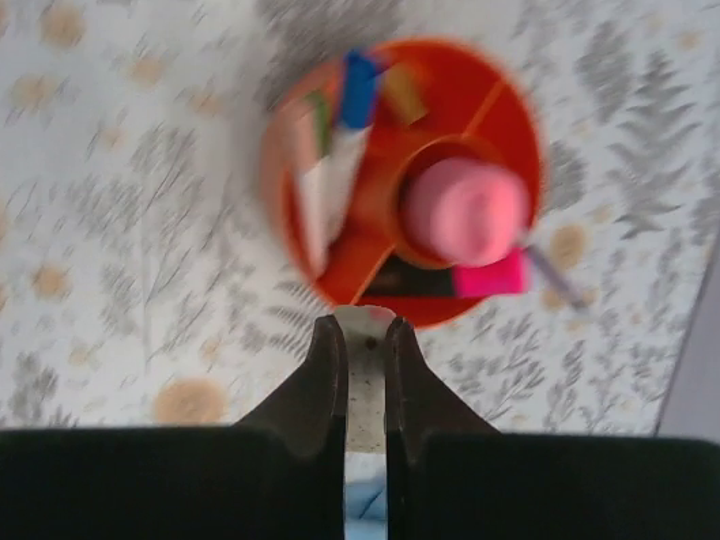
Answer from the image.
> Camera distance of the surface at [434, 289]?
~28.6 cm
> At what distance from the camera does the surface at [3, 498] appear?
~3.2 cm
> For my depth test, please say which of the surface at [550, 370] and the surface at [105, 91] is the farther object.
The surface at [550, 370]
> Please tell me the depth of the surface at [215, 90] as seen from the camera.
~30.9 cm
